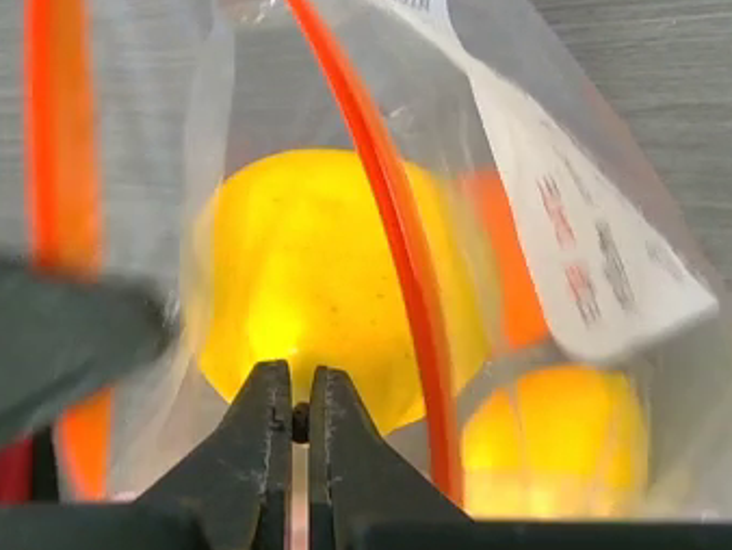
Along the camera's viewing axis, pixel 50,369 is 144 millimetres out.
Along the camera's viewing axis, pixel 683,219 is 328 millimetres out.
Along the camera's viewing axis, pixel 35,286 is 144 millimetres out.
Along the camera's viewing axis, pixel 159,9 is 454 millimetres out.
